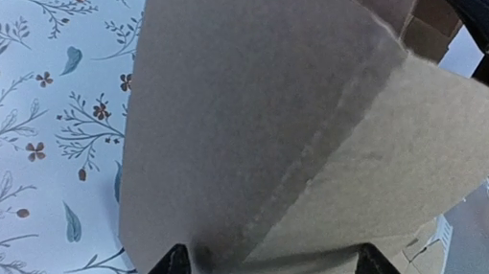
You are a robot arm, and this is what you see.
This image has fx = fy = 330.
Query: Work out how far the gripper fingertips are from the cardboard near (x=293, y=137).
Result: 55 mm
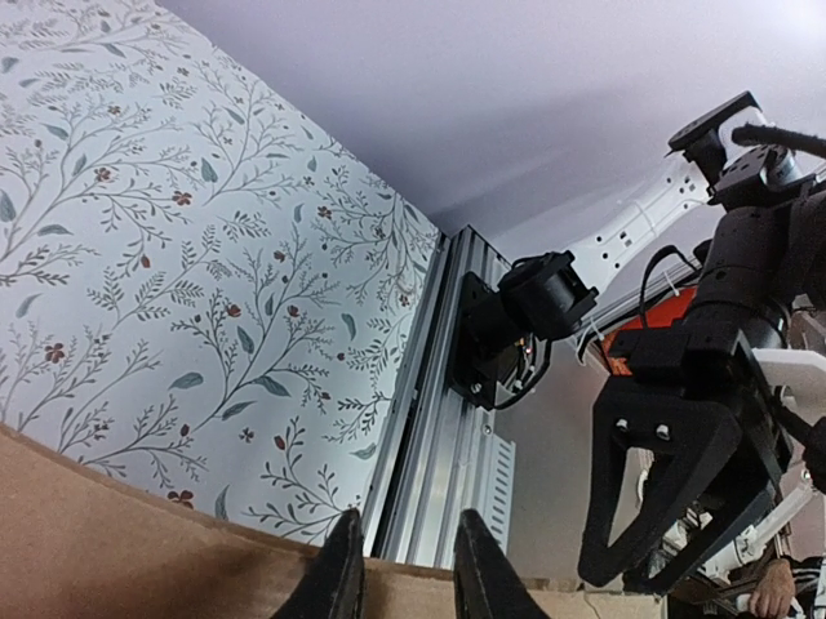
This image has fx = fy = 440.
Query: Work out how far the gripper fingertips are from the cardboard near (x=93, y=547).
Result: 69 mm
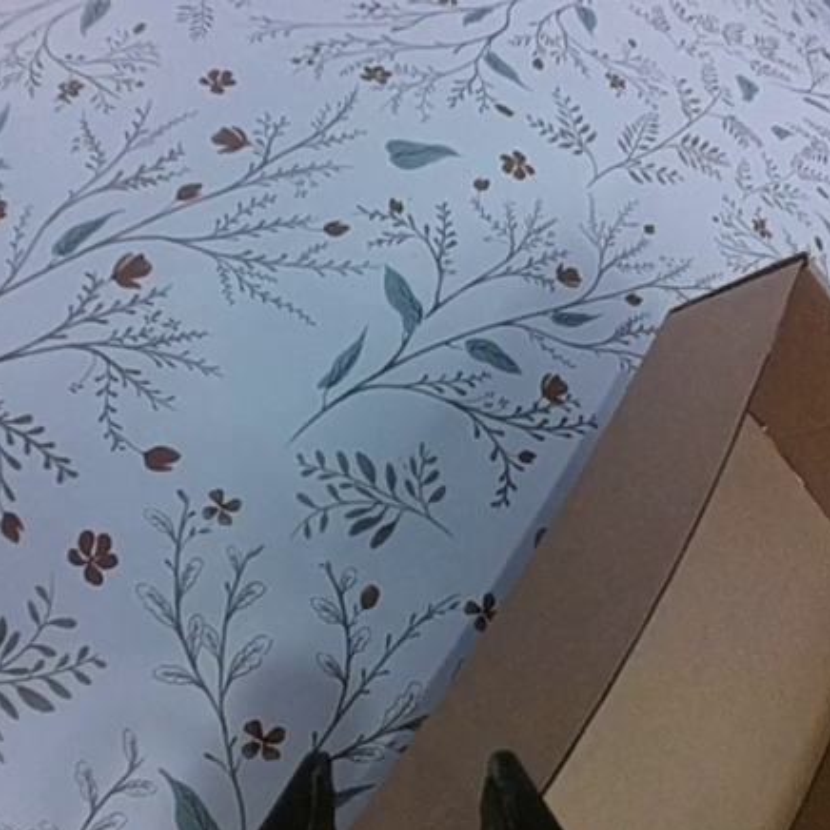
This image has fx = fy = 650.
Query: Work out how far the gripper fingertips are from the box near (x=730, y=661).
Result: 155 mm
